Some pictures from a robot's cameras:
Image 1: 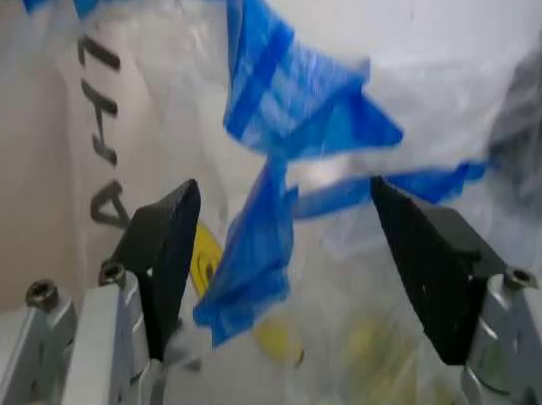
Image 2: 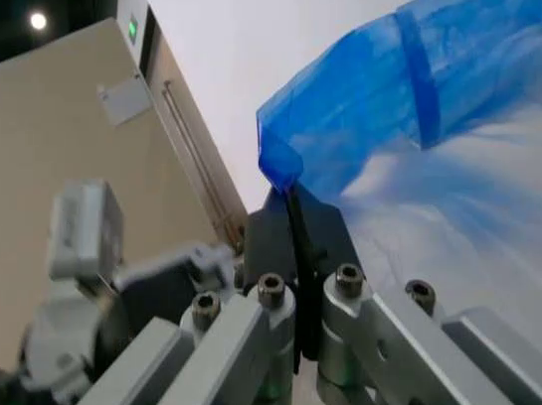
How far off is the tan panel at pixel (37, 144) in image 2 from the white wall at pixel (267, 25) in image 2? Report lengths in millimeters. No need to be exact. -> Taking depth into account, the white wall at pixel (267, 25) in image 2 and the tan panel at pixel (37, 144) in image 2 are 1689 millimeters apart.
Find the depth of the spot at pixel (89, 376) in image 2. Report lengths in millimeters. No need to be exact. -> The photo places the spot at pixel (89, 376) in image 2 at a depth of 129 millimeters.
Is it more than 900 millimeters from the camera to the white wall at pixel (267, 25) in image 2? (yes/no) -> No.
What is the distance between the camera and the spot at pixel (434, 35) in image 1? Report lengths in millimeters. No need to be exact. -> Seen from the camera, the spot at pixel (434, 35) in image 1 lies at a depth of 259 millimeters.
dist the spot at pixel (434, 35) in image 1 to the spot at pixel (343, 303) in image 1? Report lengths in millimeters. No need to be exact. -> The 3D distance between the spot at pixel (434, 35) in image 1 and the spot at pixel (343, 303) in image 1 comes to 178 millimeters.
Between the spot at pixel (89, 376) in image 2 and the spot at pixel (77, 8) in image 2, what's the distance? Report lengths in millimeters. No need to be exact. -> The vector from the spot at pixel (89, 376) in image 2 to the spot at pixel (77, 8) in image 2 has a length of 4290 millimeters.
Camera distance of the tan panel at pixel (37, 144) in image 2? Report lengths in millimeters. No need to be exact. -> The distance between the camera and the tan panel at pixel (37, 144) in image 2 comes out to 1667 millimeters.
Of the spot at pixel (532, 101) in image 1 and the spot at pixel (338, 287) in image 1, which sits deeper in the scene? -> Of the spot at pixel (532, 101) in image 1 and the spot at pixel (338, 287) in image 1, the one sitting further away is the spot at pixel (338, 287) in image 1.
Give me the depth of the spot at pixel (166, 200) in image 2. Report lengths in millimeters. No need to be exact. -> The distance between the camera and the spot at pixel (166, 200) in image 2 comes out to 1909 millimeters.
